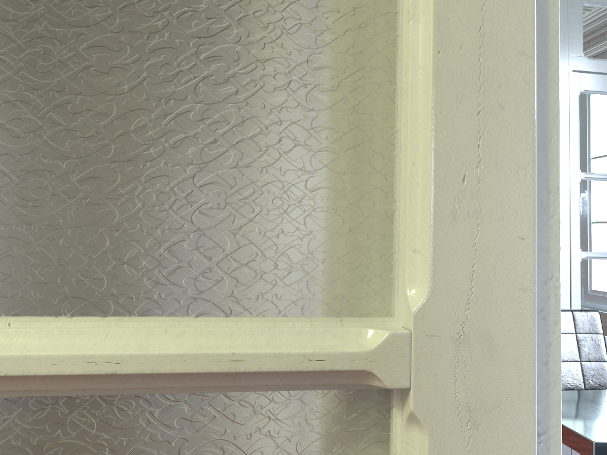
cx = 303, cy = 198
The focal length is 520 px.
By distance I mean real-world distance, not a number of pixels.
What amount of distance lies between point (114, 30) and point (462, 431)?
0.97 ft

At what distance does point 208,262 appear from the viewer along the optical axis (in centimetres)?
29

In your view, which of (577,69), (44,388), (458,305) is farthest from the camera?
(577,69)

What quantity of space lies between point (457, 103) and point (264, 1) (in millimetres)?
128

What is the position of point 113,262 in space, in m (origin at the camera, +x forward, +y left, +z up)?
(0.28, 0.10, -0.03)

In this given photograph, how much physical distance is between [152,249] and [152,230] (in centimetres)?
1

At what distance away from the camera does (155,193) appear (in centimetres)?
29

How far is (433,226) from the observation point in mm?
300

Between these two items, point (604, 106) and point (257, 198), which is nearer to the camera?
point (257, 198)

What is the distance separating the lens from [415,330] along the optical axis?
29 centimetres

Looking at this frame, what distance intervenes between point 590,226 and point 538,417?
9.55 feet

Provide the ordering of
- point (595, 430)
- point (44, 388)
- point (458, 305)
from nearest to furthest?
point (44, 388) < point (458, 305) < point (595, 430)

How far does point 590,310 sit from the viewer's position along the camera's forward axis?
2.47m

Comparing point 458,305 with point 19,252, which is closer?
point 19,252

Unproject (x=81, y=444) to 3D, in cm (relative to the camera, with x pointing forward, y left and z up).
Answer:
(28, 12, -13)

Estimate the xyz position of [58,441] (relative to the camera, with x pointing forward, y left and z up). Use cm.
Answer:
(27, 13, -13)

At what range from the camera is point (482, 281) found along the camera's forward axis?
0.99 ft

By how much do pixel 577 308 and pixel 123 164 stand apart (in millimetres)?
3019

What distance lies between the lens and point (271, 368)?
279 mm

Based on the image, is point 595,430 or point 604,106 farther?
point 604,106

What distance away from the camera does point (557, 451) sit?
0.32 meters

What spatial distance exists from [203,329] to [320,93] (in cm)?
15

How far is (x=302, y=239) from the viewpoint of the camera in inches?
11.9
